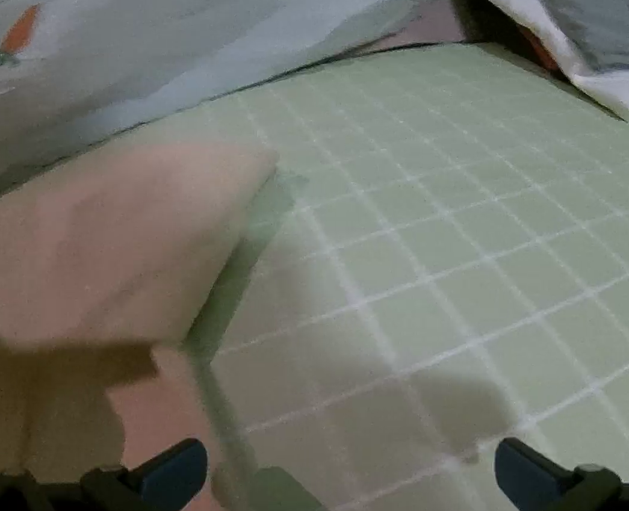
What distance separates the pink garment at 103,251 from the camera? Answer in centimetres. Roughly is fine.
Approx. 29 centimetres.

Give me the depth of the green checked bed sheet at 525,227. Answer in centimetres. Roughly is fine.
Approx. 25 centimetres.

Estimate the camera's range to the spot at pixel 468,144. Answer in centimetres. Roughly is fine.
Approx. 33 centimetres.

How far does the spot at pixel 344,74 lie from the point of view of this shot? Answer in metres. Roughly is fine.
Approx. 0.49 metres.

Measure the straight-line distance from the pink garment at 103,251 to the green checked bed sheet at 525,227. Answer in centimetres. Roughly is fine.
Approx. 27 centimetres.

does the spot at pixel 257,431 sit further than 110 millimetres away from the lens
Yes.

